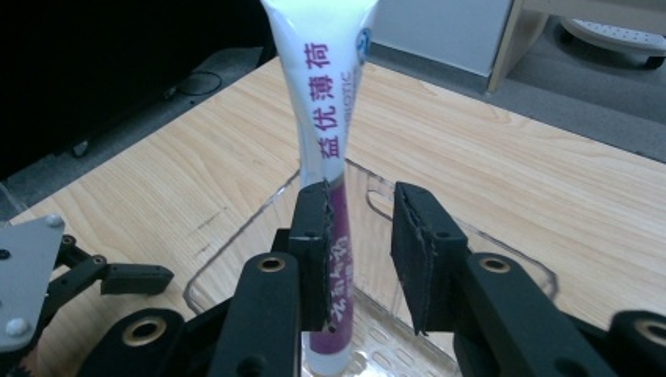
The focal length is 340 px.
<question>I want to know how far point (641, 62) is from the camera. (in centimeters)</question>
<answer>139.6</answer>
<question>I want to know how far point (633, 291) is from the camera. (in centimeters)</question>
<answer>22.5</answer>
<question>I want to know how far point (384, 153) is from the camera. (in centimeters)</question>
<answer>32.5</answer>
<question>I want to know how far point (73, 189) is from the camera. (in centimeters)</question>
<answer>32.2</answer>
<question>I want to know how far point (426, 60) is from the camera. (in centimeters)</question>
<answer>146.0</answer>
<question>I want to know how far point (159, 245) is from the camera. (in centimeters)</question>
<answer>27.3</answer>
